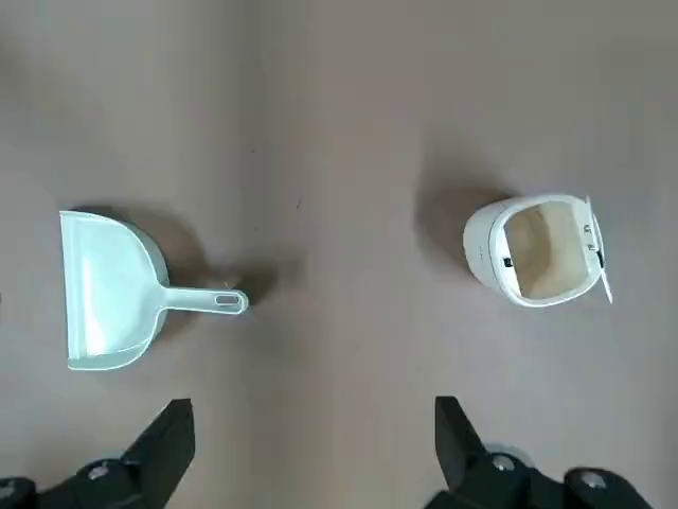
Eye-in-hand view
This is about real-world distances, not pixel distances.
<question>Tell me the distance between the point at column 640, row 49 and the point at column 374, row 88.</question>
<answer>Roughly 15 inches in a straight line.</answer>
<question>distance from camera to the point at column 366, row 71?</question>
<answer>Roughly 23 inches from the viewpoint.</answer>
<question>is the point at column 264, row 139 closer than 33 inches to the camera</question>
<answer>yes</answer>
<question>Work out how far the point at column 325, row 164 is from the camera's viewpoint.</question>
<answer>Its depth is about 23 inches.</answer>
